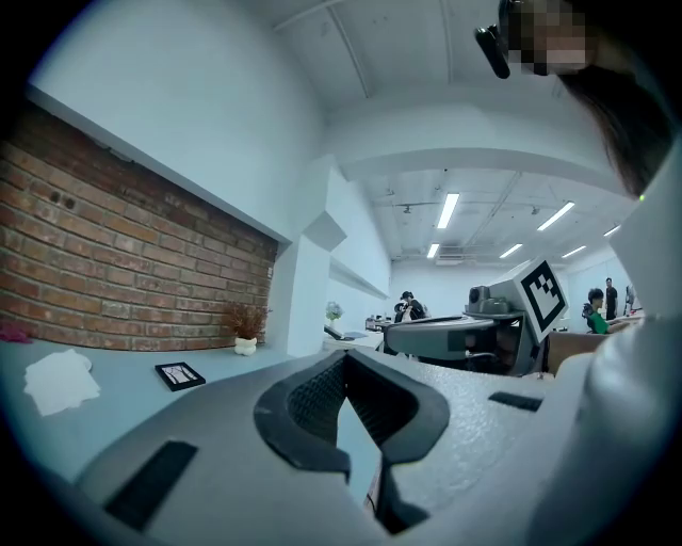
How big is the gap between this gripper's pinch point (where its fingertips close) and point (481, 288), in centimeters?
16.3

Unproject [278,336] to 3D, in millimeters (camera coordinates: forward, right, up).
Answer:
(897, -383, -391)

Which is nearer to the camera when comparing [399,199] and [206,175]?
[206,175]

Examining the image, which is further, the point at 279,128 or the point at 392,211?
the point at 392,211

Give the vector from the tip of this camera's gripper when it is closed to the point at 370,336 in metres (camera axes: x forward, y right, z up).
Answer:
(1.464, 0.281, -0.612)

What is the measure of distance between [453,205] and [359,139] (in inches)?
88.62

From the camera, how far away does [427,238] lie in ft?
13.830

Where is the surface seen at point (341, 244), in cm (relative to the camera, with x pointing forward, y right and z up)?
(175.5, -0.7, 29.8)

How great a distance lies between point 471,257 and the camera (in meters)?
4.622

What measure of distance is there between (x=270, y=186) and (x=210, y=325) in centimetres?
80.7

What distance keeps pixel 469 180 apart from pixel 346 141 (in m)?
2.437

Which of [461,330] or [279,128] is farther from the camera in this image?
[279,128]

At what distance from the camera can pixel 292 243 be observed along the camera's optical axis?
39.89 inches

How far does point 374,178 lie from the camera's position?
2447 millimetres

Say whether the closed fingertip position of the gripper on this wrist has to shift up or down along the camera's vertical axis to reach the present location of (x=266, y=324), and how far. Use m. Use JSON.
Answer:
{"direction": "down", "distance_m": 0.284}

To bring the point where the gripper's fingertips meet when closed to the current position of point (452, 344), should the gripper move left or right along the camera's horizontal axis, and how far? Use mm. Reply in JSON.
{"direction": "right", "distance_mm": 87}

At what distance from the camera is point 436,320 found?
0.181 metres

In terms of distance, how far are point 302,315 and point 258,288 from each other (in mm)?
322

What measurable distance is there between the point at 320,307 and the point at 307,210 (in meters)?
0.709

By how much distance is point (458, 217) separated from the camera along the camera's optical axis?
3.184m

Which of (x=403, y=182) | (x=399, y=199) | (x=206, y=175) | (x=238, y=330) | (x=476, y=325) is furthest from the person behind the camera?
(x=399, y=199)

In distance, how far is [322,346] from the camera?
120.5 cm

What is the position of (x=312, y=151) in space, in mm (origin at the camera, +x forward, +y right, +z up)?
(1197, -254, 1040)

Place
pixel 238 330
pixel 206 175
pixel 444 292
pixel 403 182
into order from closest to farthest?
pixel 206 175, pixel 238 330, pixel 403 182, pixel 444 292

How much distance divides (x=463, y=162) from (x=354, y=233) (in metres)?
1.480

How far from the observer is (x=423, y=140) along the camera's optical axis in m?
0.946

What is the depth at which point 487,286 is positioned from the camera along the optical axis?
0.491ft
